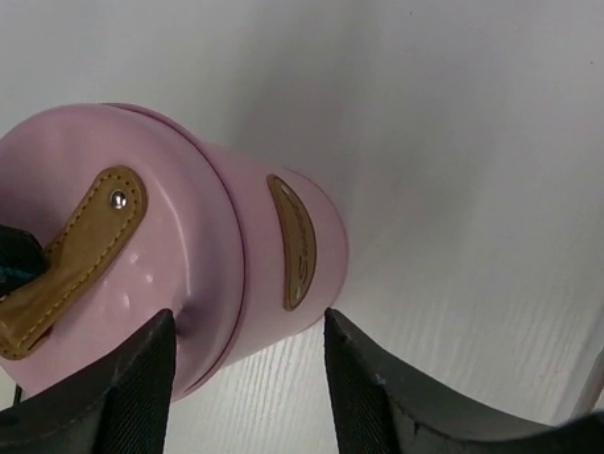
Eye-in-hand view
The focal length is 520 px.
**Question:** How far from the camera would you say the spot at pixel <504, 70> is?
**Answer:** 27.5 cm

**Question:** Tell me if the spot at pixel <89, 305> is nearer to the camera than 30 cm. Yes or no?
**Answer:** yes

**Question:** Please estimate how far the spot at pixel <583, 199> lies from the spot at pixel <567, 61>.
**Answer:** 6.8 cm

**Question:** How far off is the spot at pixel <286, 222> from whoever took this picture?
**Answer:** 19.8 cm

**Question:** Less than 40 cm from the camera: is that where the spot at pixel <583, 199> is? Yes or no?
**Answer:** yes

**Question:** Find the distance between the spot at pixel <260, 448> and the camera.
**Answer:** 31.2 cm

